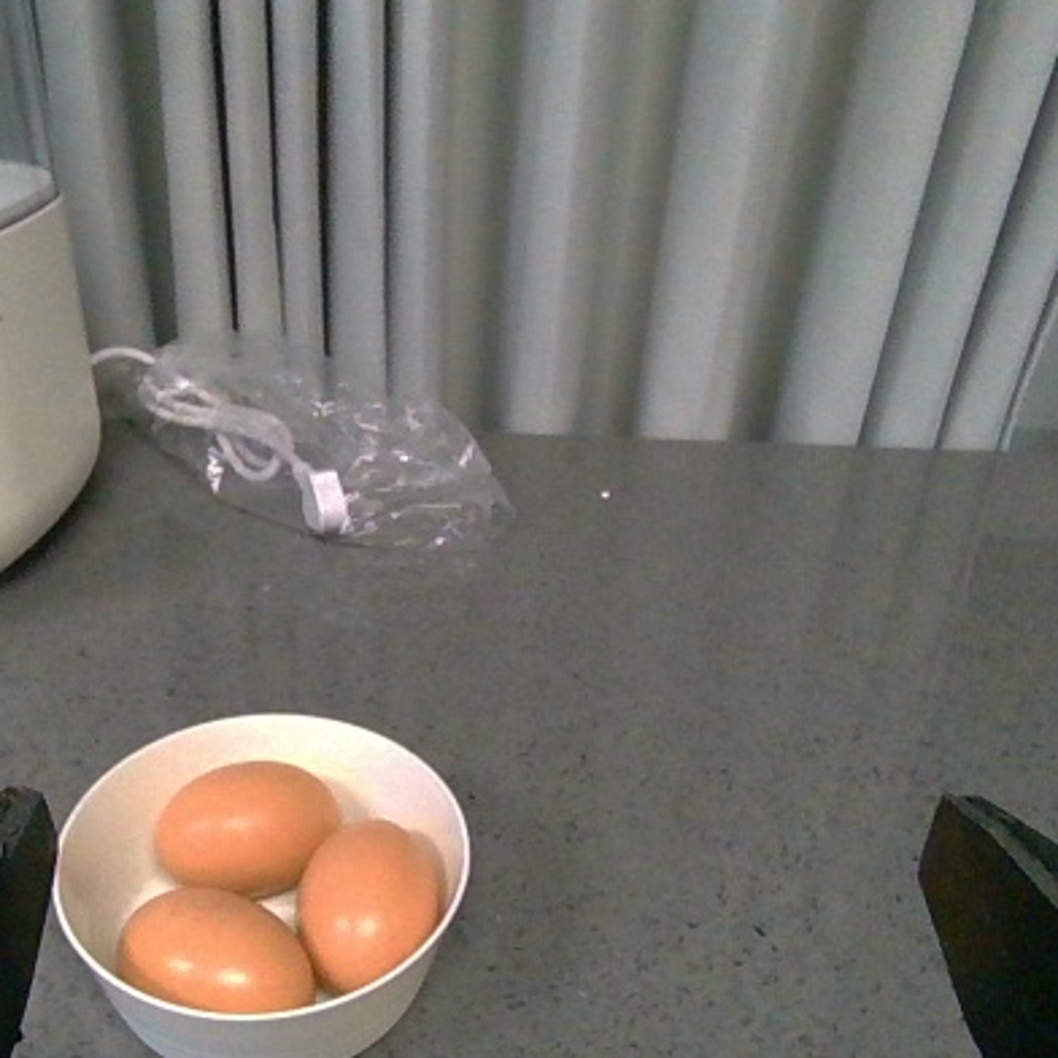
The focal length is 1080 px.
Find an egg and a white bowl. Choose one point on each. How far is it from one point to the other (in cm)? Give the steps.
Egg: pixel (371, 881), depth ≈ 30.6 cm
White bowl: pixel (106, 867), depth ≈ 32.8 cm
Difference across the image ≈ 8.1 cm
Depth difference = 32.8 - 30.6 = 2.2 cm
Straight-line distance = sqrt(difference across the image^2 + depth difference^2) = sqrt(8.1^2 + 2.2^2) = 8.4 cm
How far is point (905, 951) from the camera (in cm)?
33.9
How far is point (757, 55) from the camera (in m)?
0.573
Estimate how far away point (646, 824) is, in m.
0.388
